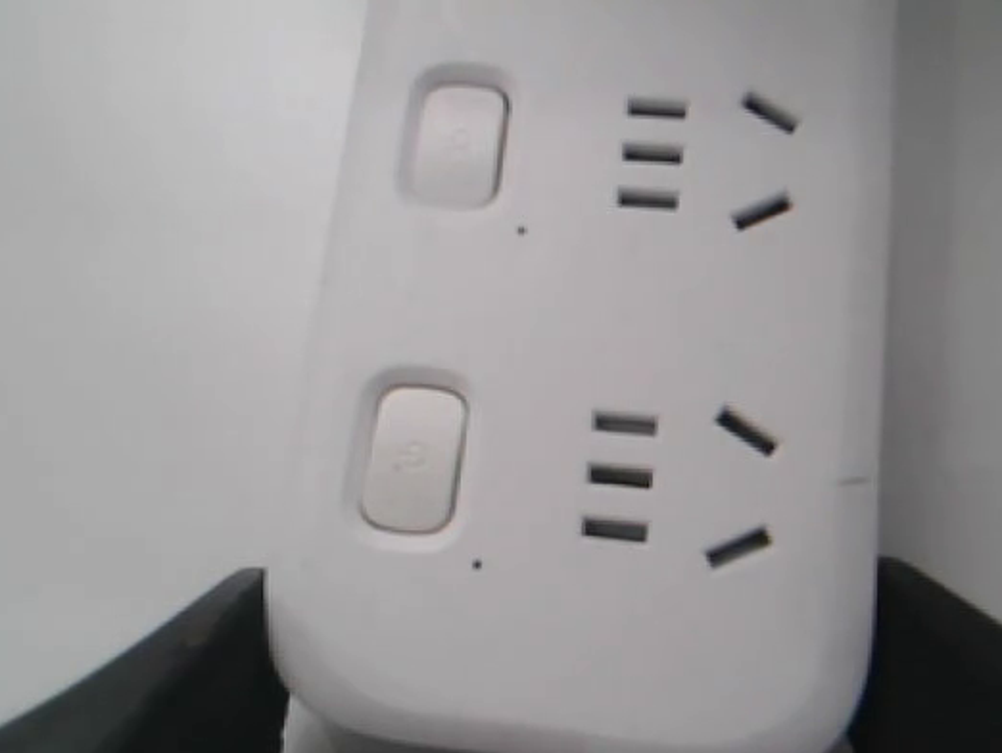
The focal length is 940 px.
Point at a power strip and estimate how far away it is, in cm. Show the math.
Position in the image: (580, 523)
Opposite edges: (310, 371), (878, 393)
Size in pixels = √((878 − 310)² + (393 − 371)²) = 568 px
True size ≈ 6.9 cm
Distance from the camera = focal length × true size / size in pixels = 940 × 6.9 / 568 = 11.4 cm
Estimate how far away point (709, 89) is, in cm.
12.2
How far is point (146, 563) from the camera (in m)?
0.14
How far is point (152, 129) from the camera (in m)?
0.16
